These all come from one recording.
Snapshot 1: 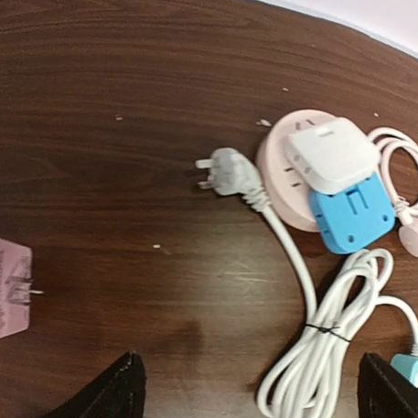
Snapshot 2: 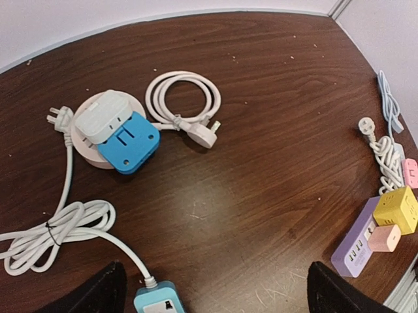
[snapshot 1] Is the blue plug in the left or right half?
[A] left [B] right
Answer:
[B]
